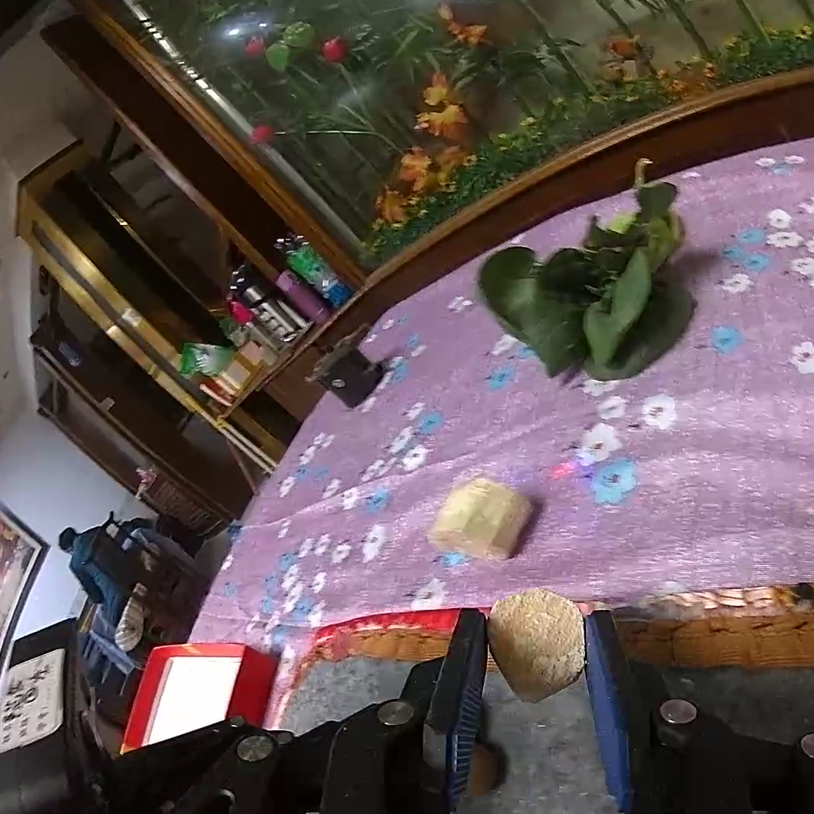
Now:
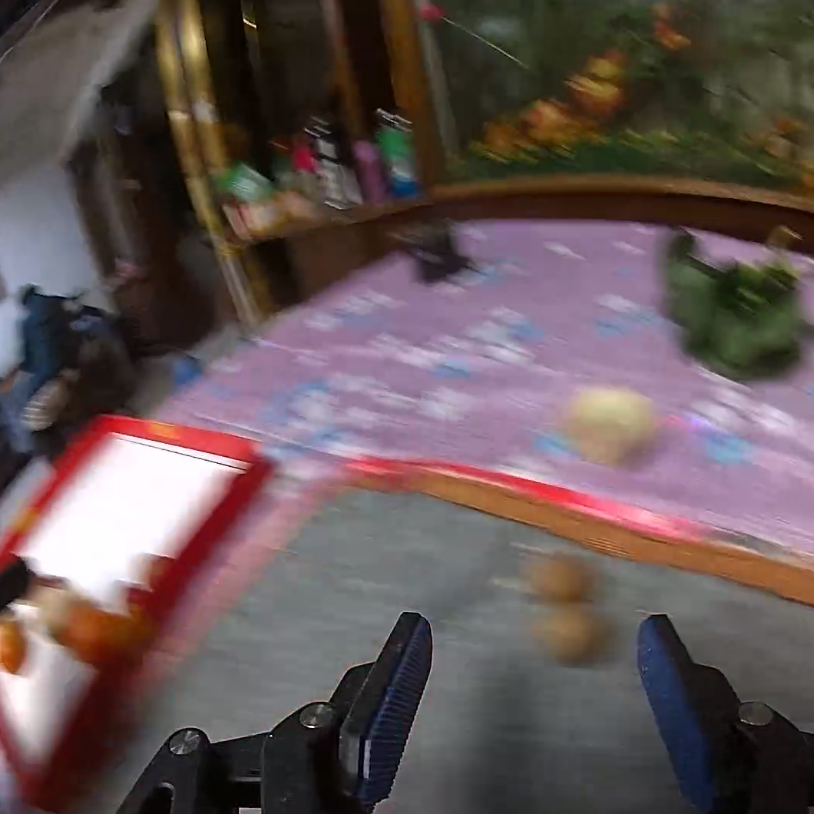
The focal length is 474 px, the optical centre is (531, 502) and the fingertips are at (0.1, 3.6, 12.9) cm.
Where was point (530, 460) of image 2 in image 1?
[428, 584]
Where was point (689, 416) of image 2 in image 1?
[578, 455]
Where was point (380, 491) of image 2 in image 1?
[330, 659]
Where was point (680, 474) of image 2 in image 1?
[569, 539]
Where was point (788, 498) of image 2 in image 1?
[687, 517]
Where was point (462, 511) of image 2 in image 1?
[382, 662]
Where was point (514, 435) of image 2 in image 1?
[418, 559]
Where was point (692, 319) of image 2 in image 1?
[540, 340]
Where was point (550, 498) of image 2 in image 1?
[441, 626]
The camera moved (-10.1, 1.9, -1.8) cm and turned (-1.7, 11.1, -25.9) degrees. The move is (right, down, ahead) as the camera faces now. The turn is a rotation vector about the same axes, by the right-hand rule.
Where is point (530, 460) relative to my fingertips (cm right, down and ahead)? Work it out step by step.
Same point in image 1: (428, 584)
Lens distortion: small
Corrected for the turn = (428, 584) rotated by (1.7, -11.1, 25.9) degrees = (305, 497)
Disparity in x = 305 - 530 = -225 px
Pixels from centre = 305 - 531 = -226 px
Depth = (focal length * move right - pixels from centre * move ahead) / disparity = (474 * (-10.1) - (-226) * (-1.8)) / (-225) = (-4787.4 - 406.8) / (-225) = -5194.2 / (-225) = 23.1 cm
Right of the camera = (x - centre x) * depth / focal length = (530 - 531) * 23.1 / 474 = 0.0 cm
Down from the camera = (y - centre y) * depth / focal length = (460 - 502) * 23.1 / 474 = -2.0 cm
From the fingertips = (right, down, depth) - fingertips = (0.0, -2.0, 23.1) - (0.1, 3.6, 12.9) = (-0.1, -5.6, 10.2) cm
Between the fingers? no
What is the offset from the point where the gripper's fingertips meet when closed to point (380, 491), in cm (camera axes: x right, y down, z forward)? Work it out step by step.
Same point in image 1: (330, 659)
Lens distortion: too large to triangulate
Estimated depth: about 22.3 cm
Right of the camera: about -7.4 cm
Down from the camera: about -0.5 cm
From the fingertips = (right, down, depth) - fingertips = (-7.4, -0.5, 22.3) - (0.1, 3.6, 12.9) = (-7.5, -4.1, 9.4) cm
Between the fingers? no
